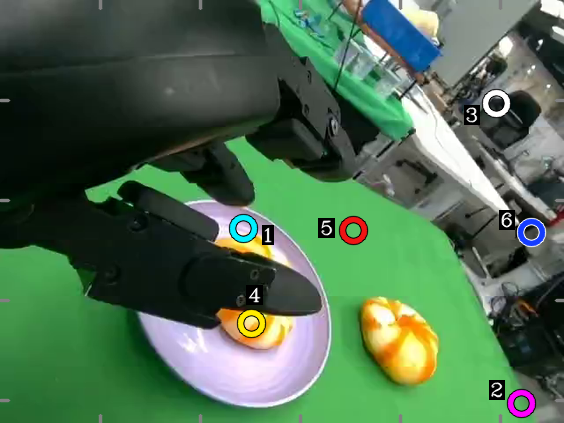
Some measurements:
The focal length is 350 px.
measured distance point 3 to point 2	322 centimetres
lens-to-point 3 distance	307 centimetres
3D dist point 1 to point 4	12 centimetres
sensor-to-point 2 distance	53 centimetres
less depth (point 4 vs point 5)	point 4
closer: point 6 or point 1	point 1
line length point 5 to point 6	268 centimetres
